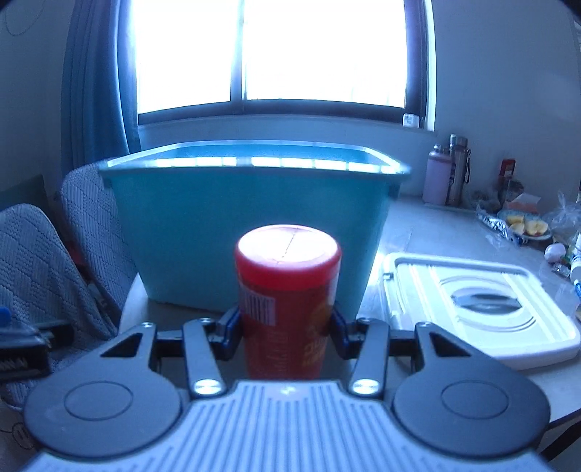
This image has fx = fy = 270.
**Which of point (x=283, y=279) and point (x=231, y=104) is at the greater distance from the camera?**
point (x=231, y=104)

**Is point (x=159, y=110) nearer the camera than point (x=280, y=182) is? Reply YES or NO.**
NO

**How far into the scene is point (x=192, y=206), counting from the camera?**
23.4 centimeters

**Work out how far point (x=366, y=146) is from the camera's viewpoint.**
85.6 centimeters

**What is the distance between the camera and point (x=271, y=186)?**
21.5 centimeters

